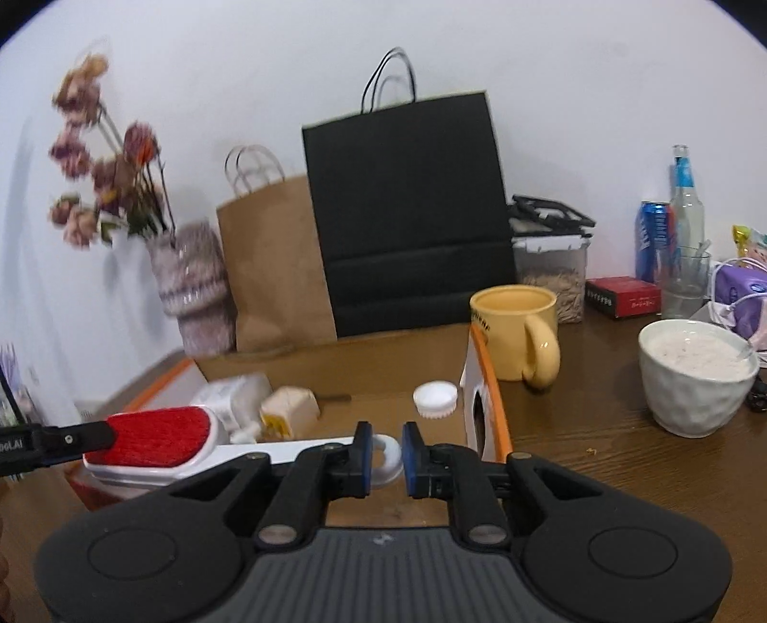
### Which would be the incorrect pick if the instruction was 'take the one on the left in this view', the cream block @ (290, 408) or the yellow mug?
The yellow mug

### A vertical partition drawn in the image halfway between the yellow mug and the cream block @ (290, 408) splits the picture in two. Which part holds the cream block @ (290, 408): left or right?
Left

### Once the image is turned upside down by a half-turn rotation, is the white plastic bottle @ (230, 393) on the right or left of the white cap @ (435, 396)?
Right

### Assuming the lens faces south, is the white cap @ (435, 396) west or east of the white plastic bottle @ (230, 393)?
West

